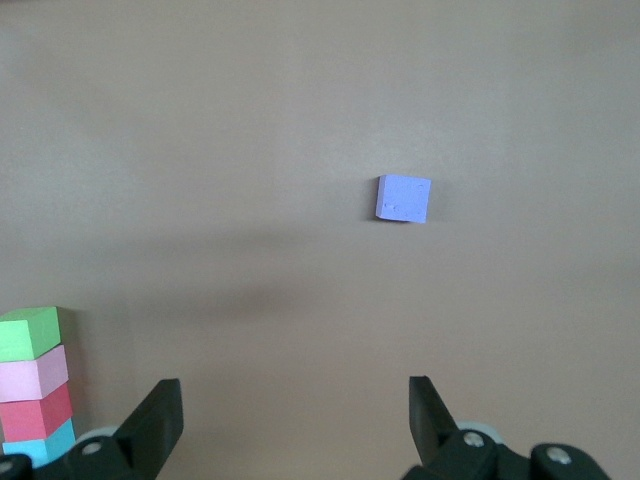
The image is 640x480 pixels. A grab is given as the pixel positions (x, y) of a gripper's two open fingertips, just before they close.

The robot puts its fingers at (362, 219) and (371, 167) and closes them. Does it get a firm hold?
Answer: No

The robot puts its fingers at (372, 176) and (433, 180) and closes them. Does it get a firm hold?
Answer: Yes

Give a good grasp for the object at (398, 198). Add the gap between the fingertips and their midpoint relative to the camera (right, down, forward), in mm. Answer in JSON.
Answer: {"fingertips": [[371, 194], [429, 201]], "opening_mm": 82, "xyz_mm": [110, -60, 542]}

